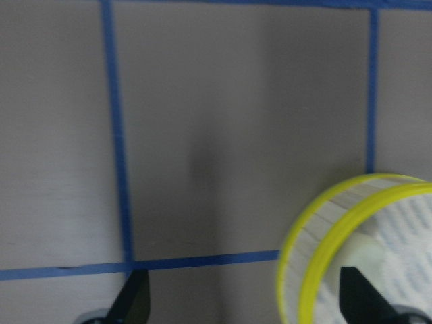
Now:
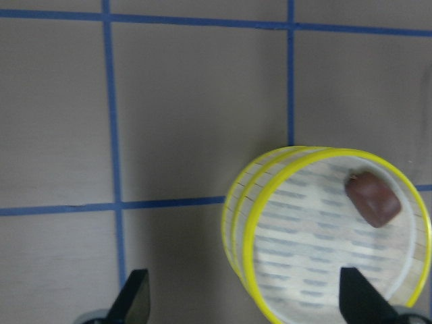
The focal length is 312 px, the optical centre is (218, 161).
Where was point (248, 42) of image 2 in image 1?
[314, 30]
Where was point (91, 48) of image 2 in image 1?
[86, 43]
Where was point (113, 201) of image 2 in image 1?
[121, 260]
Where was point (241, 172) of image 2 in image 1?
[300, 217]
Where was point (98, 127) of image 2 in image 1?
[98, 158]
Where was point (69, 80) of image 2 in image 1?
[55, 91]
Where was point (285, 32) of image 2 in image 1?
[366, 12]
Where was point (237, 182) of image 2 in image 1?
[296, 233]
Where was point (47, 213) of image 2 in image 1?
[31, 278]
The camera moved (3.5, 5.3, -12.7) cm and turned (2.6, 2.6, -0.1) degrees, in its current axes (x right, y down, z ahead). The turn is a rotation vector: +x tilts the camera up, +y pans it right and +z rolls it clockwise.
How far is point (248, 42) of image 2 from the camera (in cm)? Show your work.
Same point in image 1: (314, 30)
Lens distortion: small
Corrected for the turn = (314, 30) rotated by (-2.6, -2.6, 0.1) degrees = (297, 48)
Parallax in x = 297 - 248 = 49 px
Pixels from centre = 297 - 218 = 79 px
Depth = (focal length * move right - pixels from centre * move ahead) / parallax = (312 * 3.5 - 79 * (-12.7)) / 49 = (1092 - (-1003.3)) / 49 = 2095.3 / 49 = 42.8 cm
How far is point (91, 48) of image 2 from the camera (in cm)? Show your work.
Same point in image 1: (86, 43)
Lens distortion: small
Corrected for the turn = (86, 43) rotated by (-2.6, -2.6, 0.1) degrees = (71, 56)
Parallax in x = 71 - 91 = -20 px
Pixels from centre = 71 - 218 = -147 px
Depth = (focal length * move right - pixels from centre * move ahead) / parallax = (312 * 3.5 - (-147) * (-12.7)) / (-20) = (1092 - 1866.9) / (-20) = -774.9 / (-20) = 38.7 cm
